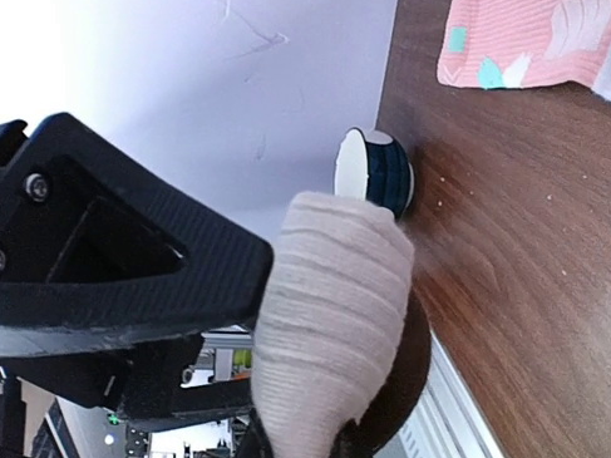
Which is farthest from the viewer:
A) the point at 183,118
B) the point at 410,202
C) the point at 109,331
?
the point at 183,118

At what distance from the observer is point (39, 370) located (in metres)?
0.103

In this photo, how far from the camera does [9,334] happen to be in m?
0.069

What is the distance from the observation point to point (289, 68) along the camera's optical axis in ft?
1.806

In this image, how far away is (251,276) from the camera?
7.2 centimetres

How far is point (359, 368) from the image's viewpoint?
8.3 centimetres

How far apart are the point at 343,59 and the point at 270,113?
127mm

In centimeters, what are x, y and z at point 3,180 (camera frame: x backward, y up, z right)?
(-8.6, 1.1, -7.4)

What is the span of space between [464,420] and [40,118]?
650 mm

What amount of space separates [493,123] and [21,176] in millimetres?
307

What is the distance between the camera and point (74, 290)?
0.071 m

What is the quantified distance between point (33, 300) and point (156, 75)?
53.1 cm

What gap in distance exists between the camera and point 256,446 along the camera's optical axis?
7.6 centimetres

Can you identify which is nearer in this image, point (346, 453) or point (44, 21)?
point (346, 453)

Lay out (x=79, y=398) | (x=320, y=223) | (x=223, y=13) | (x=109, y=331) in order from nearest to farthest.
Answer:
1. (x=109, y=331)
2. (x=320, y=223)
3. (x=79, y=398)
4. (x=223, y=13)

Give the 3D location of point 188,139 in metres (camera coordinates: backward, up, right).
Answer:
(-0.584, 0.126, -0.167)

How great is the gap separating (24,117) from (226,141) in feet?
1.038

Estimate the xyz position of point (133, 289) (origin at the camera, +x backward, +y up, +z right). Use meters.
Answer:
(-0.071, -0.011, -0.030)

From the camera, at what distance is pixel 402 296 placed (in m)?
0.092

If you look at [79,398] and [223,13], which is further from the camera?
[223,13]

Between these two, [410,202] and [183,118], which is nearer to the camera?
[410,202]

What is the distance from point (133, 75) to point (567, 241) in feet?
1.770

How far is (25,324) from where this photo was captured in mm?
67
